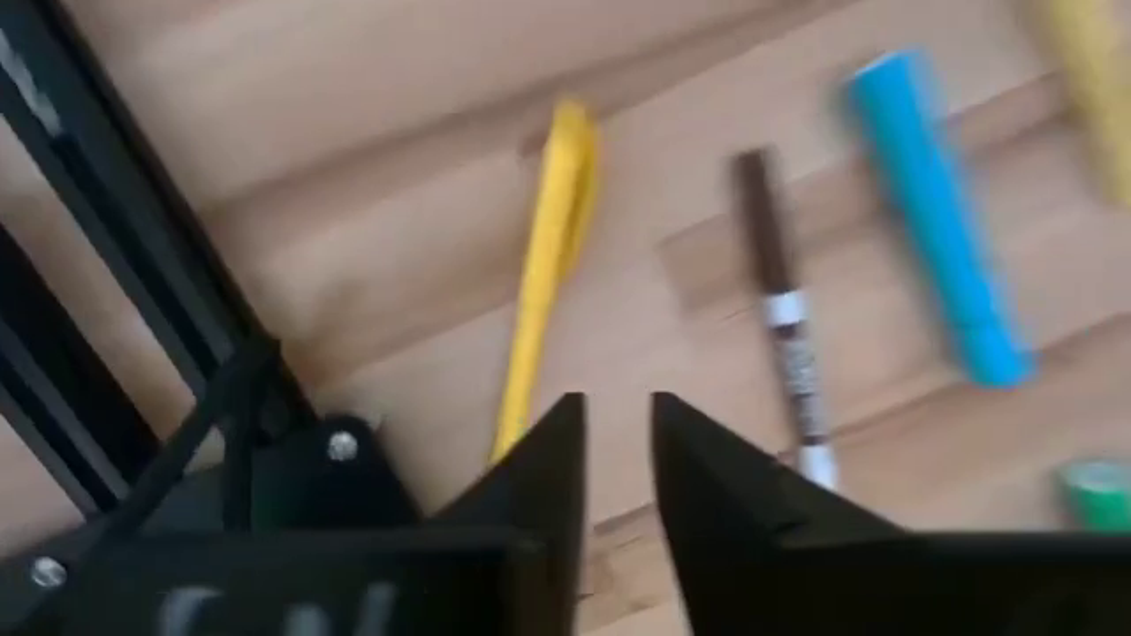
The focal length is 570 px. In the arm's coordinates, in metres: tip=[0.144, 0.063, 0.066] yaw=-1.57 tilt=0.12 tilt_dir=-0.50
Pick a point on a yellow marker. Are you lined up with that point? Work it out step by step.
Yellow marker: at (545, 272)
Going straight down, the gripper lands at: (586, 319)
Offset right in the image ~ -0.014 m
Offset up in the image ~ 0.017 m
Image right, in the arm's axes = (cos(yaw), sin(yaw)) = (cos(-1.57), sin(-1.57)) = (0.001, -1.000)
Image up, in the arm's axes = (-sin(yaw), cos(yaw)) = (1.000, 0.001)
Move = offset right * image right + offset up * image up = -0.014 * (0.001, -1.000) + 0.017 * (1.000, 0.001) = (0.017, 0.014) m
New position = tip + move = (0.144, 0.063) + (0.017, 0.014) = (0.161, 0.077) m
Distance to move = sqrt(0.017**2 + 0.014**2) = 0.022 m
Lined up (within 0.02 m)? 0.022 >= 0.02, so no
